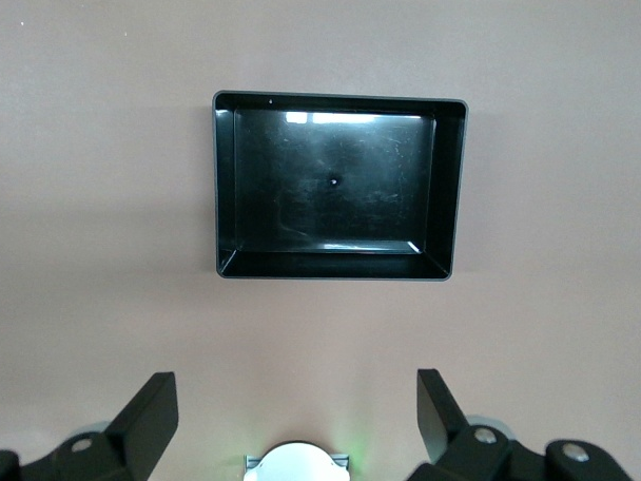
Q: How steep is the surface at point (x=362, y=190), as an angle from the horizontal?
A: 1°
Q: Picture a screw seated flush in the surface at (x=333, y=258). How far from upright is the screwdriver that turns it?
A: 84°
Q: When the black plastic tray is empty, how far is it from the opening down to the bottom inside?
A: 94 mm
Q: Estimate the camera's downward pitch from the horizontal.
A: 76°
